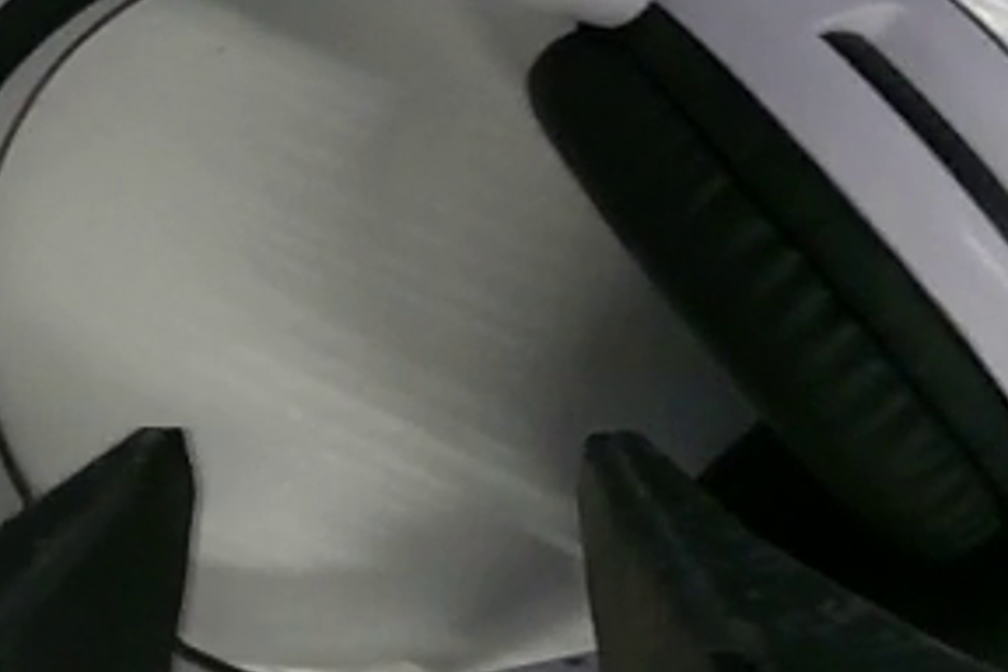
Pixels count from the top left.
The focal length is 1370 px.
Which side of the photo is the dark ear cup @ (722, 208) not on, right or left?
left

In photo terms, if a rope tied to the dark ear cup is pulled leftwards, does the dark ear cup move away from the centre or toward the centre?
toward the centre

